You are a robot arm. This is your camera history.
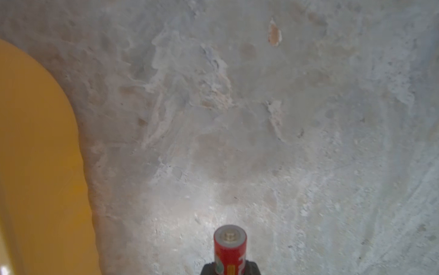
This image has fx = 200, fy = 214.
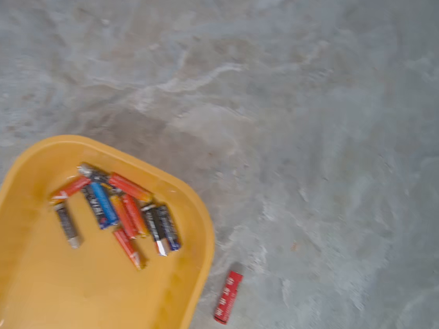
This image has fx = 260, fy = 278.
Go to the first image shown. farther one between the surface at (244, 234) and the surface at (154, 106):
surface at (154, 106)
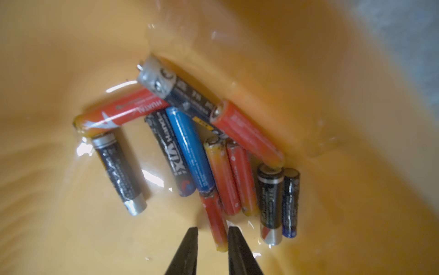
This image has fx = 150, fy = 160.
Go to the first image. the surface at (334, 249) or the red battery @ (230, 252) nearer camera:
red battery @ (230, 252)
